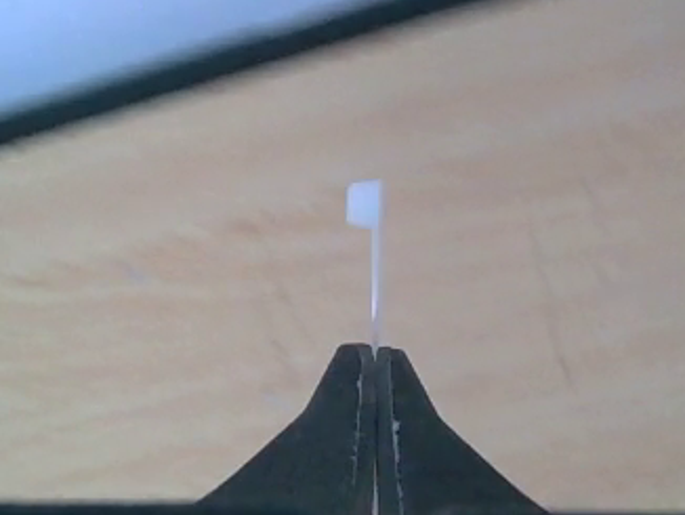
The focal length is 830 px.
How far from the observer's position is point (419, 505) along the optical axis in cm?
7.7

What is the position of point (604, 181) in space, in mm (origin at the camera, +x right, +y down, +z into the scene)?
(99, -29, 306)

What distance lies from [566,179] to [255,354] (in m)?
0.140

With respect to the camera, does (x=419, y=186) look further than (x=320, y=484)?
Yes

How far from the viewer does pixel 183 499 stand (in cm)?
32.1

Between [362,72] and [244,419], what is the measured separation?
0.512ft

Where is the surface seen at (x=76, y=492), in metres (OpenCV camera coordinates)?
(-0.107, 0.095, 0.338)

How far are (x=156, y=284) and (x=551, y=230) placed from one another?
169mm

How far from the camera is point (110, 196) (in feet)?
1.268

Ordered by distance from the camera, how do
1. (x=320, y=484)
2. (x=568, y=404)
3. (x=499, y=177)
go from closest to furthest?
(x=320, y=484), (x=568, y=404), (x=499, y=177)

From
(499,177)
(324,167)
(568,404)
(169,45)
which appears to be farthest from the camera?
(169,45)

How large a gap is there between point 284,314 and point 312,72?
0.112 metres

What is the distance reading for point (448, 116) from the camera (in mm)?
340

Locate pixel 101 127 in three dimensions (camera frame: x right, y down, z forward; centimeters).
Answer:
(-11.5, -6.2, 40.4)

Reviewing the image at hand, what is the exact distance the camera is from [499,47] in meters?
0.343

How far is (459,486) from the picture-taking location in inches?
3.28

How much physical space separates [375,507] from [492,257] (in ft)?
0.787

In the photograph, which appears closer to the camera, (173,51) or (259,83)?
(259,83)

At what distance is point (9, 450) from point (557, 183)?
253 mm

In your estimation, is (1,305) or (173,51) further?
(173,51)

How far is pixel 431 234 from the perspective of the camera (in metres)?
0.324

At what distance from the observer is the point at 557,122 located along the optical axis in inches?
12.66

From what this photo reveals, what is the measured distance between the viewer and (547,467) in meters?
0.278
